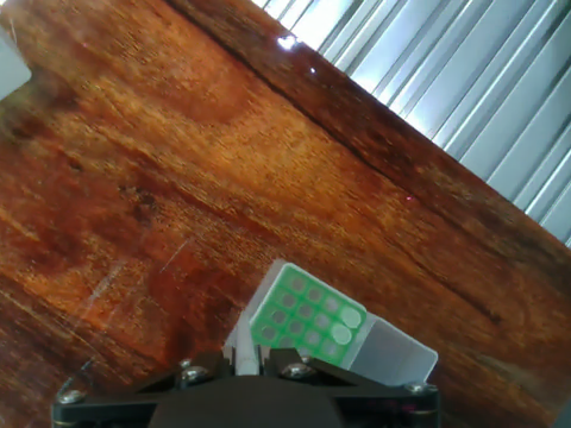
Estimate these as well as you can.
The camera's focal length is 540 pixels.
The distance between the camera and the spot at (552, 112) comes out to 65 centimetres.
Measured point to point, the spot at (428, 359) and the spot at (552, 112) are 33 centimetres apart.
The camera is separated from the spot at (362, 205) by 62 centimetres.
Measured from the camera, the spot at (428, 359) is 54 centimetres away.
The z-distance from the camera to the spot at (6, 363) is 58 centimetres.
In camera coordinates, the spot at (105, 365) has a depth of 59 centimetres.
